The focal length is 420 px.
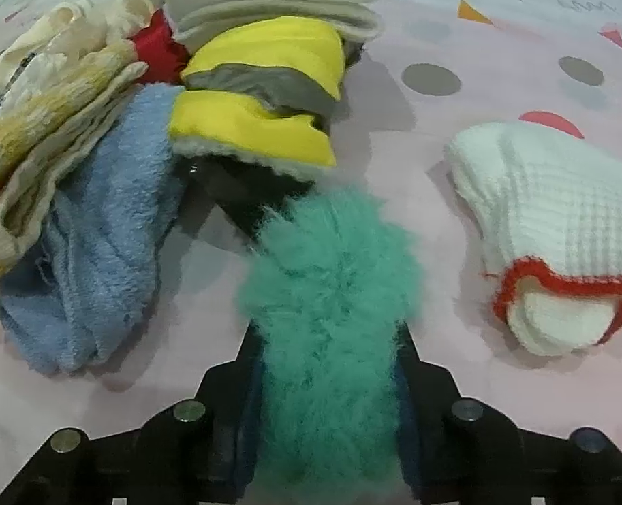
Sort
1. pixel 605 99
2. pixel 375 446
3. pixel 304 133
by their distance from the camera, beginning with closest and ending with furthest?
pixel 375 446 < pixel 304 133 < pixel 605 99

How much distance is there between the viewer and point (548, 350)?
0.348 feet

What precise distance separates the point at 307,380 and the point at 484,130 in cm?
11.0

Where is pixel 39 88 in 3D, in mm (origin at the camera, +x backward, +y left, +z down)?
(-119, 98, -56)

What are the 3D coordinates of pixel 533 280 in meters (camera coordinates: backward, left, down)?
(-0.109, -0.064, 0.009)

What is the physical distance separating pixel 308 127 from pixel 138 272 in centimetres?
6.7

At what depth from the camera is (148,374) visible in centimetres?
12.6

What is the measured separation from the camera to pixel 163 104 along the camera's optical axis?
13.9cm

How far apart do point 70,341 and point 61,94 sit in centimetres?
7.7

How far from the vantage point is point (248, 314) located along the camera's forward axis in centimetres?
11.4

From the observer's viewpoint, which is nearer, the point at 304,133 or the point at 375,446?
the point at 375,446

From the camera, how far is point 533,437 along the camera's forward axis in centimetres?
7.2

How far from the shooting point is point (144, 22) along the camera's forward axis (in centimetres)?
18.5

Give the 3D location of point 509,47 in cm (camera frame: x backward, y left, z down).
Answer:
(-21.3, -12.1, -12.4)

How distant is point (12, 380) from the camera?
0.123m

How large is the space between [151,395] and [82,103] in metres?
0.099

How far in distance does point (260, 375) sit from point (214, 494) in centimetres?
3.6

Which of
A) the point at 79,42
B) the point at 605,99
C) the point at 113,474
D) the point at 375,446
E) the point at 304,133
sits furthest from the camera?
the point at 605,99

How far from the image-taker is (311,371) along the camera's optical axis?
0.102 metres

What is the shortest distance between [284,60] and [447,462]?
4.32 inches

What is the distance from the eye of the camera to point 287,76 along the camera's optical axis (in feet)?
0.361

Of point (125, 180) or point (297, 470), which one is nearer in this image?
point (297, 470)

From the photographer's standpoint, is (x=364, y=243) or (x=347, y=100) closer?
(x=364, y=243)
